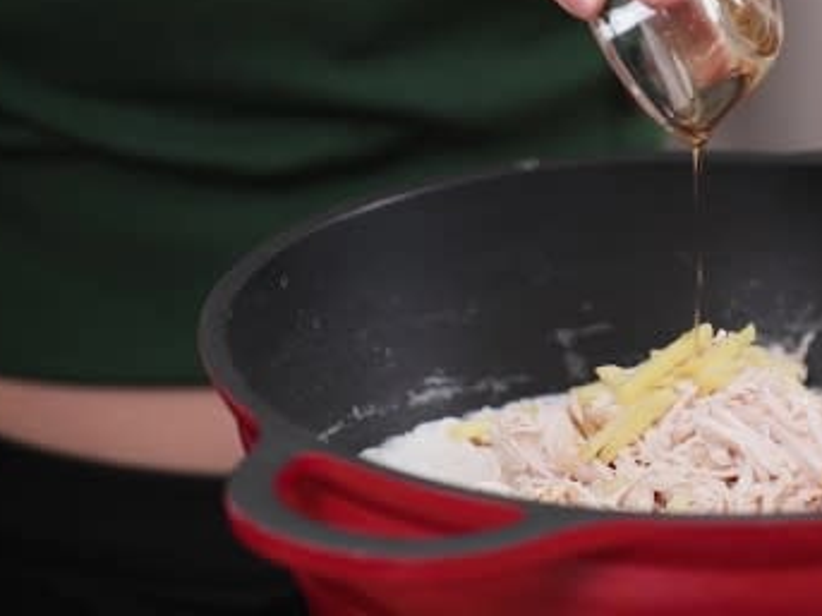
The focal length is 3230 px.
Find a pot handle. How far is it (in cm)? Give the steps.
Location: (389, 518)
Edge pixels: (226, 499), (614, 542)
Size in pixels = sqrt((614 - 226)^2 + (542 - 499)^2) = 390 px
Real size ≈ 8.3 cm
Depth = focal length * real size / size in pixels = 3230 * 8.3 / 390 = 68.7 cm
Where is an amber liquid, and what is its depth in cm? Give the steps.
Location: (698, 231)
Edge pixels: (696, 324), (698, 140)
Size in pixels = sqrt((698 - 696)^2 + (324 - 140)^2) = 184 px
Real size ≈ 5.3 cm
Depth = focal length * real size / size in pixels = 3230 * 5.3 / 184 = 93.0 cm
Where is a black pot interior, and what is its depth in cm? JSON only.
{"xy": [765, 262], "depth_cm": 92.9}
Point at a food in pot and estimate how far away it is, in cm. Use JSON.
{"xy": [712, 439], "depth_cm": 83.0}
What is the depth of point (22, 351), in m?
1.065
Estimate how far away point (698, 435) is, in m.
0.832
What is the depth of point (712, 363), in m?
0.851
